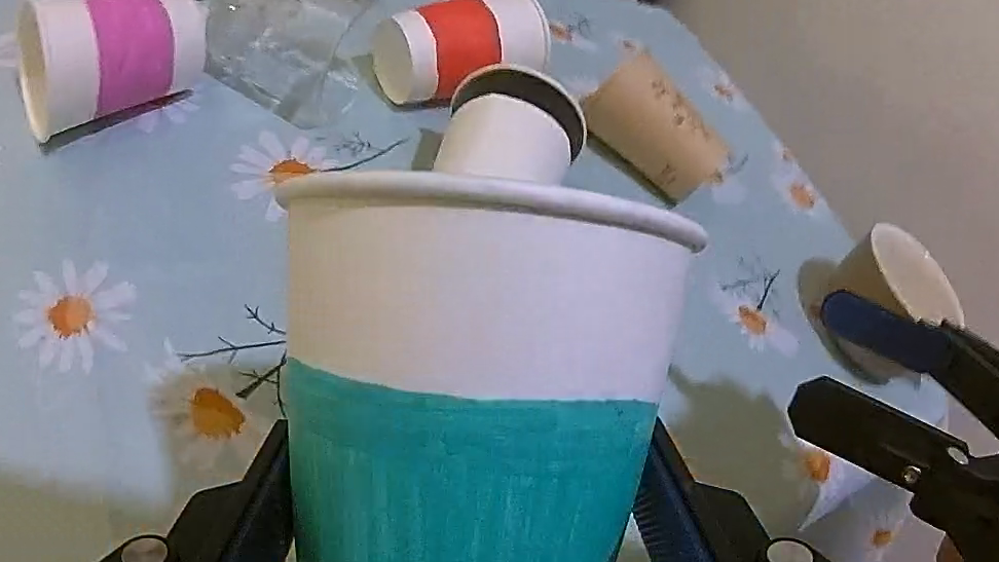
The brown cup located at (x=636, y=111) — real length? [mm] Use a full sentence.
The true length of the brown cup located at (x=636, y=111), not its pixel size, is 89mm.

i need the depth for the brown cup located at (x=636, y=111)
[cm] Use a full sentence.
Along the camera's viewing axis, the brown cup located at (x=636, y=111) is 37.5cm out.

